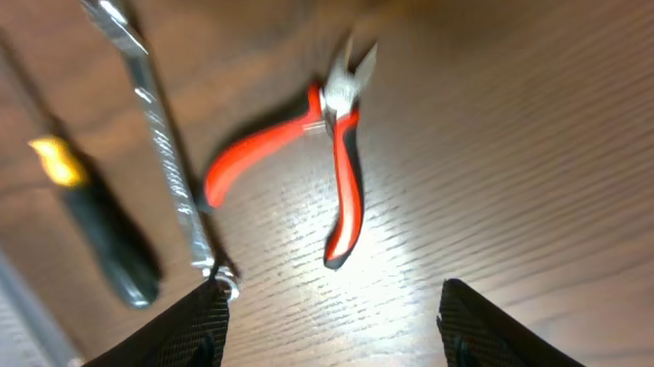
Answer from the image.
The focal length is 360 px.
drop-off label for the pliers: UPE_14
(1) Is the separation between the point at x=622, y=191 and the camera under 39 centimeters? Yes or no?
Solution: Yes
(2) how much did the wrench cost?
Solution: can't tell from the photo
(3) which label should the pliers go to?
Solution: UPE_14
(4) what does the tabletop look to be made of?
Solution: wood, or a wood-look surface
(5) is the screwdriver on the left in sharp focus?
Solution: no, it's blurry
